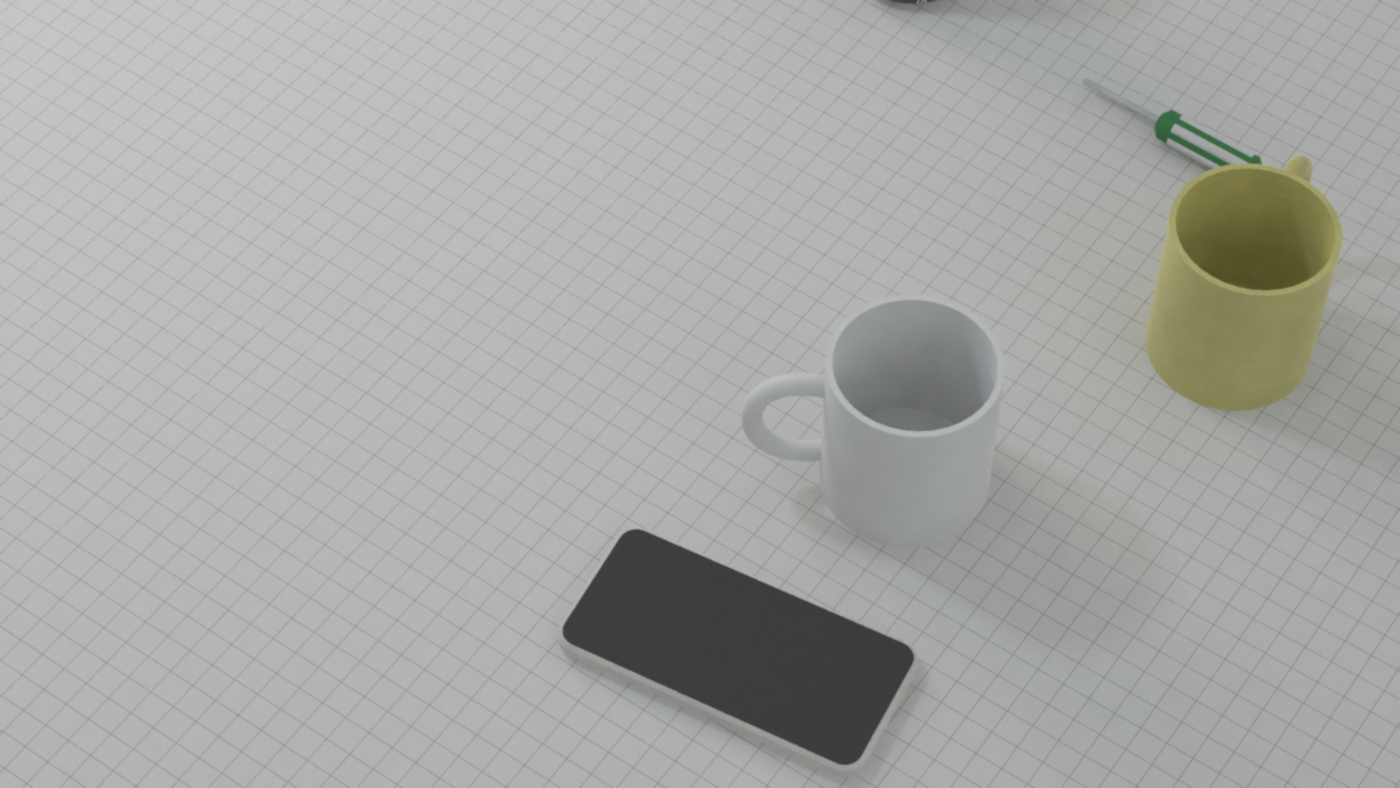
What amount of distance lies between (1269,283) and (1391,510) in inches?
5.23

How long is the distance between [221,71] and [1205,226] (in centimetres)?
50.8

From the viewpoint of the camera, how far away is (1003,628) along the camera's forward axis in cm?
130.8

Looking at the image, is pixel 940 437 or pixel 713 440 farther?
pixel 713 440

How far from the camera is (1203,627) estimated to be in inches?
51.53

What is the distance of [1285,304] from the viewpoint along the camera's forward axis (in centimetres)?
131.9

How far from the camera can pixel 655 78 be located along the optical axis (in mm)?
1507

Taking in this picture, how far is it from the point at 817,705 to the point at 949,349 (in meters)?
0.177

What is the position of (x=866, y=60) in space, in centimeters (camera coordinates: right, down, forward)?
(8.6, -17.2, 151.6)

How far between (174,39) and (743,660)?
0.481 meters

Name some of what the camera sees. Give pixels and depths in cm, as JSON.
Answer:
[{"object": "screwdriver", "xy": [1186, 134], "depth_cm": 146.4}]

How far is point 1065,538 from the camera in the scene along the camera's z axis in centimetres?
133.7

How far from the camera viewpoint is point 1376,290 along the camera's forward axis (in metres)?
1.425

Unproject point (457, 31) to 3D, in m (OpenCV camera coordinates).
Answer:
(-0.126, -0.189, 1.527)

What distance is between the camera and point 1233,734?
127.6 centimetres

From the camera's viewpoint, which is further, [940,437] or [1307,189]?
[1307,189]

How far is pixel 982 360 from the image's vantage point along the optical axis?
1316 millimetres
